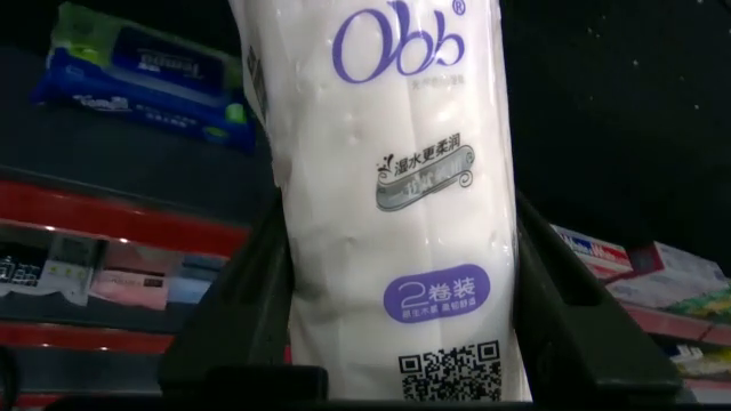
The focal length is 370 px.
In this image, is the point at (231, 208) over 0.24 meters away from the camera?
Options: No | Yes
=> Yes
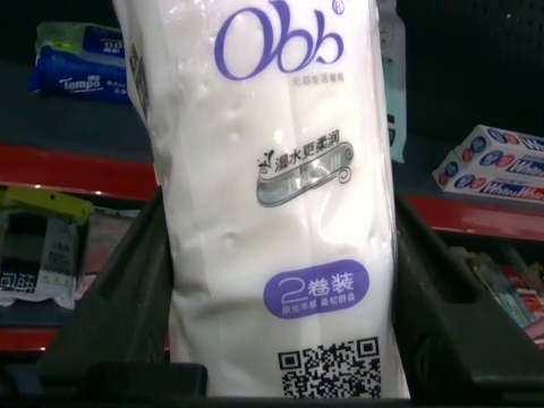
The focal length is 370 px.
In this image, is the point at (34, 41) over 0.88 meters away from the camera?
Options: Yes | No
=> No
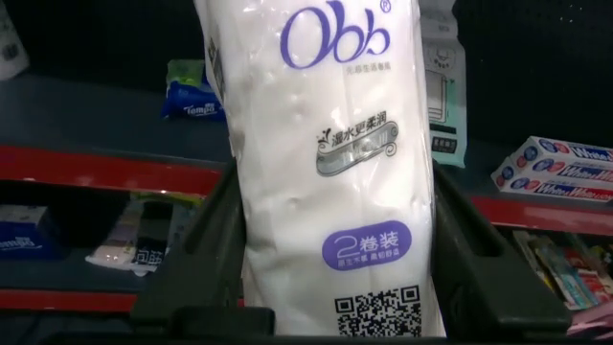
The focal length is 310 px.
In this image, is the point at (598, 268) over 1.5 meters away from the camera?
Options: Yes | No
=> No
